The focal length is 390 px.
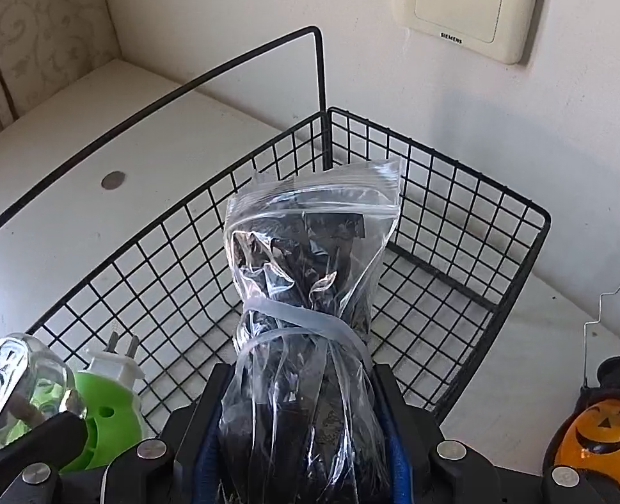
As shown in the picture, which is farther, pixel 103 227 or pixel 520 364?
pixel 103 227

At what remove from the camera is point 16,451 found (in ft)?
0.269

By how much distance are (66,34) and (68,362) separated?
1.544ft

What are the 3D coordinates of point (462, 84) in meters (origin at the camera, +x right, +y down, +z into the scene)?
(0.095, -0.105, 0.218)

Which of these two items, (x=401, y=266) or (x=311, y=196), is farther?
(x=401, y=266)

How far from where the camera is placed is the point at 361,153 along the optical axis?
1.009 ft

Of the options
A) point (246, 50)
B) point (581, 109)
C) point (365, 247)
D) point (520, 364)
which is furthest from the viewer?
point (246, 50)

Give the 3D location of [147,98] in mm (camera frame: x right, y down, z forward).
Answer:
(-193, -186, 422)

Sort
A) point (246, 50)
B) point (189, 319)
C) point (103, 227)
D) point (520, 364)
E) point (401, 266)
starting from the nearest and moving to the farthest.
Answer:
point (520, 364) < point (189, 319) < point (401, 266) < point (103, 227) < point (246, 50)

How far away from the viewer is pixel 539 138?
0.664 feet

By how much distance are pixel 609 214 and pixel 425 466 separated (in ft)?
0.692

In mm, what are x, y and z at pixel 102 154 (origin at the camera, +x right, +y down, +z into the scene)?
(-214, -105, 363)

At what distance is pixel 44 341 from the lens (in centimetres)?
24.0

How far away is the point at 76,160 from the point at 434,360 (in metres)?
0.215

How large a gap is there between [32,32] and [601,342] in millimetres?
702

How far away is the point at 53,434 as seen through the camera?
0.097m

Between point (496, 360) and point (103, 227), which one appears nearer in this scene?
point (496, 360)

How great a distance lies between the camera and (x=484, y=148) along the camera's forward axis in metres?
0.237

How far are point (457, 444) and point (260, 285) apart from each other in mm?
72

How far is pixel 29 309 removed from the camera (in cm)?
25.5

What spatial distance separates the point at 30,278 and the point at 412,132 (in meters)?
0.328

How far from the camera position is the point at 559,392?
20.2 cm

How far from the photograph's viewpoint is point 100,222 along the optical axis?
30.6 cm
